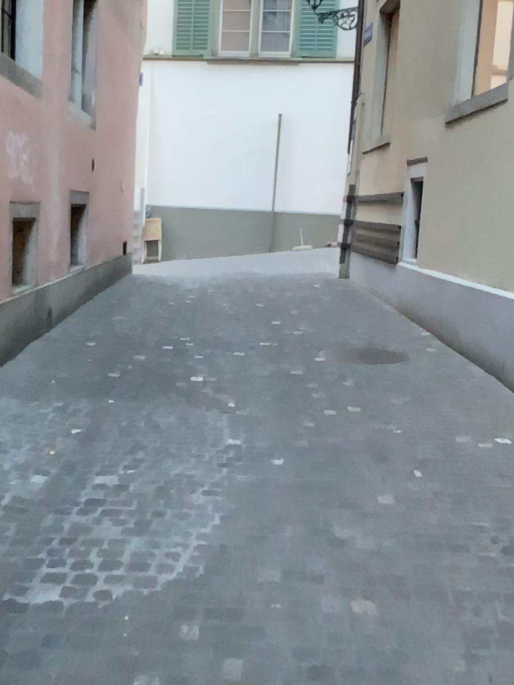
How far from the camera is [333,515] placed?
3.73 meters

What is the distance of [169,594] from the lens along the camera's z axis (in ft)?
9.76

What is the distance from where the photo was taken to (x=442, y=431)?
16.5 ft

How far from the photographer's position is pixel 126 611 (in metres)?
2.85

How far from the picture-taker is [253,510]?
12.3ft

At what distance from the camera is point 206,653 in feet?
8.63

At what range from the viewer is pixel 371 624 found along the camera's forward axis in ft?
9.34
